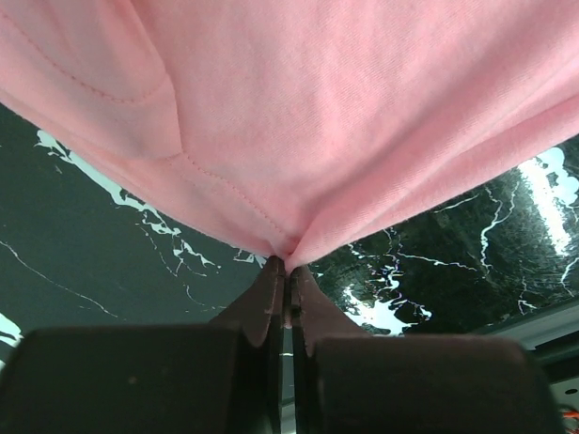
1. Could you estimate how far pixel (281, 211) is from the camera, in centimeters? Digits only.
13.3
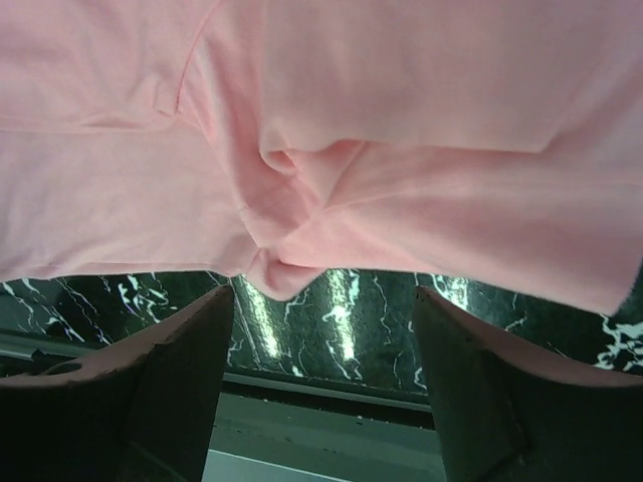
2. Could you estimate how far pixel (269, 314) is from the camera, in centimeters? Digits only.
27.9
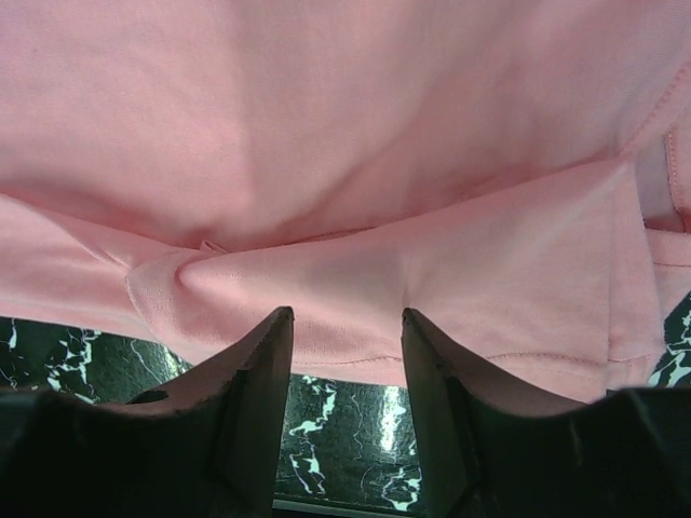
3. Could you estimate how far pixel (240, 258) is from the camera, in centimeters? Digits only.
16.6
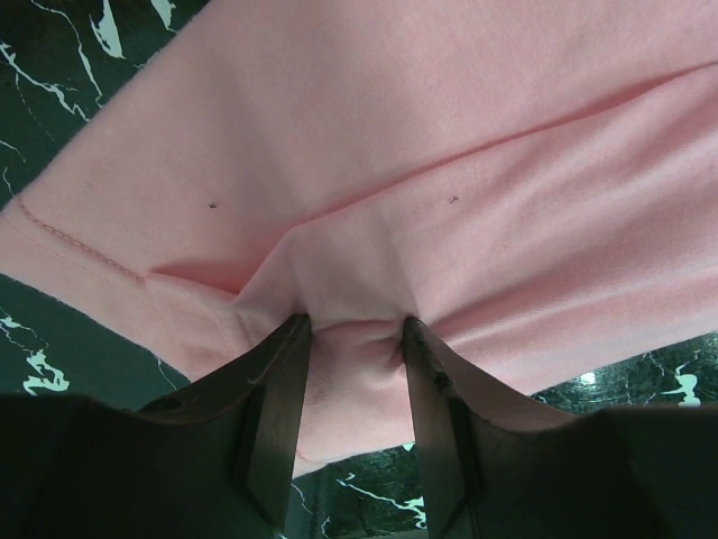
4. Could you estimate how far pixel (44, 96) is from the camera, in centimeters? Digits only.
11.0
